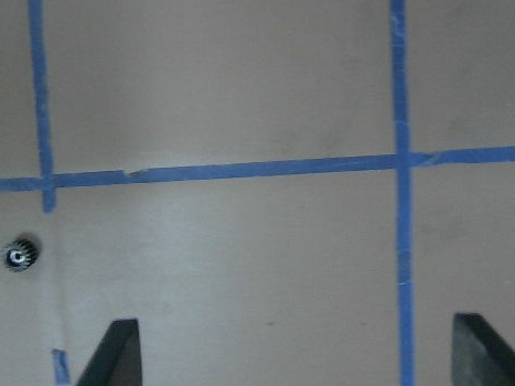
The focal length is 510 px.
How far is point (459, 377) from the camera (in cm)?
14.0
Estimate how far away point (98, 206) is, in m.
0.362
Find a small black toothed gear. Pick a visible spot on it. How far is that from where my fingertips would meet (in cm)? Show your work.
Where the fingertips would meet: pixel (292, 328), depth ~ 16.0 cm
Small black toothed gear: pixel (21, 254), depth ~ 36.4 cm
Ahead = object depth - fingertip depth = 36.4 - 16.0 = 20.4 cm
Right of the fingertips ~ -17.7 cm
Down from the fingertips ~ 2.1 cm
Distance = sqrt(ahead**2 + right**2 + down**2) = sqrt(20.4**2 + (-17.7)**2 + 2.1**2) = 27.1 cm
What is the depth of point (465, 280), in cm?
35.3
